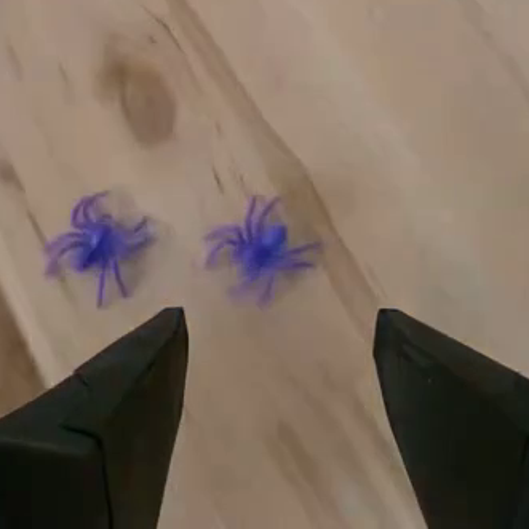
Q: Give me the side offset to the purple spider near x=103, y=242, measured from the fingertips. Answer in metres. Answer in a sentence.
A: The left/right gap between the gripper fingers and the purple spider near x=103, y=242 measures 0.052 m to the left.
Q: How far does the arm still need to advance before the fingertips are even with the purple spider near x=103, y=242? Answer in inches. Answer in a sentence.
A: The fingertips would draw even with the purple spider near x=103, y=242 after a forward move of 2.1 in.
